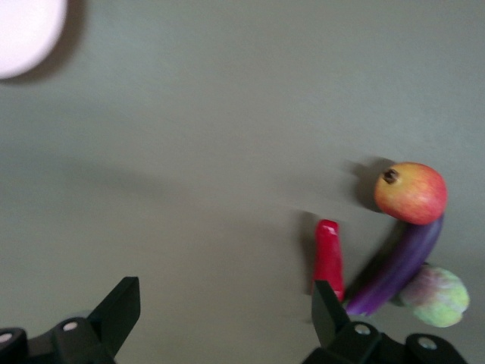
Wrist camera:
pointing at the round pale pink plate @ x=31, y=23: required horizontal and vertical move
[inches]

The planar move that aligns the end effector with the round pale pink plate is 9.2 in to the left and 9.1 in up.

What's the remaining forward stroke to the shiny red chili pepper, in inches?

The forward offset of the shiny red chili pepper from the gripper's fingertips along the tool axis is 7.9 in.

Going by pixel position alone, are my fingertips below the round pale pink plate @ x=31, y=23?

Yep.

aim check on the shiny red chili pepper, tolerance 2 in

nope

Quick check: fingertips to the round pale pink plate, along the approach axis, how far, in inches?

The fingertips would come level with the round pale pink plate after a forward move of 7.5 in.

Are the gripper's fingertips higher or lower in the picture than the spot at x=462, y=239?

In the picture, the gripper's fingertips appear lower than the spot at x=462, y=239.

